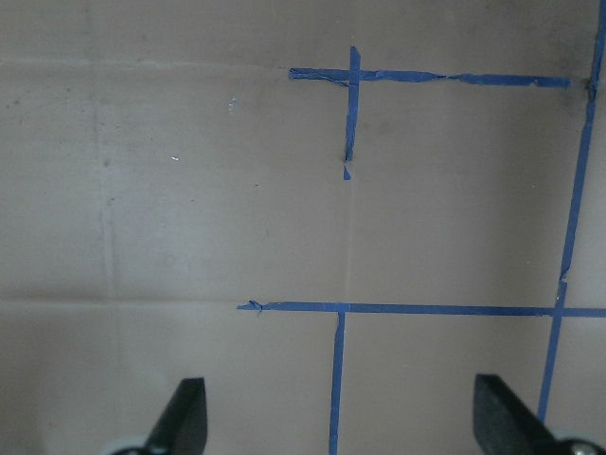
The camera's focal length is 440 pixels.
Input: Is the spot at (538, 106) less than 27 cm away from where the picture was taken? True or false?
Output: False.
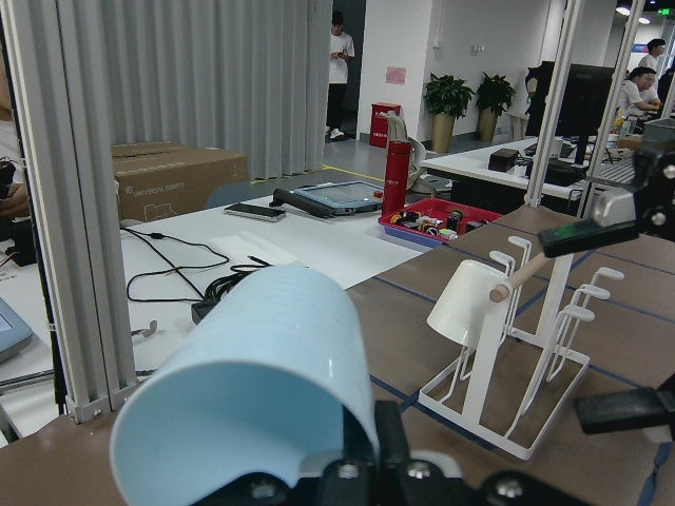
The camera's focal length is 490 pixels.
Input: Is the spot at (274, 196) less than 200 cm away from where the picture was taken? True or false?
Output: True.
